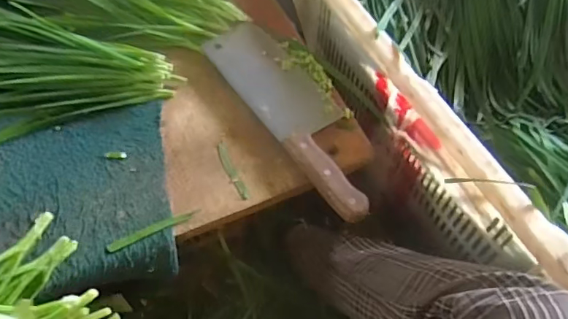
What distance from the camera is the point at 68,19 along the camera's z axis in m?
0.666

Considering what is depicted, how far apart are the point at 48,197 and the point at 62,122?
0.099 metres

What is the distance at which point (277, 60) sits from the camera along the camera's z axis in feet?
2.010

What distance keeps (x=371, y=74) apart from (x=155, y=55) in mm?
271

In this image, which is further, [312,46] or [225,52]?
[312,46]

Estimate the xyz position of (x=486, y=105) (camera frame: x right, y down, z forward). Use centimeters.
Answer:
(28.7, -7.7, 69.9)

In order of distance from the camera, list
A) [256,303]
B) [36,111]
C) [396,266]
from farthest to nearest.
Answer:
[256,303], [36,111], [396,266]

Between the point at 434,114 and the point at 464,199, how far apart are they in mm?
111

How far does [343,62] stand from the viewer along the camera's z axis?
2.328 feet

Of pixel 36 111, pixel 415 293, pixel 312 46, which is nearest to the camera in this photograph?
pixel 415 293

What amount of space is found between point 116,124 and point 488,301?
0.436m

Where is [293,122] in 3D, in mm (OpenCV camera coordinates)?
(11, -44, 576)

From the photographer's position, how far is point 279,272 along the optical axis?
75.2cm

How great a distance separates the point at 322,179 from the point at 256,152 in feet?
0.293

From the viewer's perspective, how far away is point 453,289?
0.448 metres

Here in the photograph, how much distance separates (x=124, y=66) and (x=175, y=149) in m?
0.124

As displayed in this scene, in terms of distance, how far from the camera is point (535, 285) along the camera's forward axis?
16.30 inches

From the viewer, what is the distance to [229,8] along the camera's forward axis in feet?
2.135

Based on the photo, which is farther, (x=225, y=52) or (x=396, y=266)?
(x=225, y=52)

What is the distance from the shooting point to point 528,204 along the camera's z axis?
45.6 centimetres

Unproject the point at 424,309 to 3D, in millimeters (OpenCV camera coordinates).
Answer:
(131, 140, 457)

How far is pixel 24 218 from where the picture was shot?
51.5 centimetres
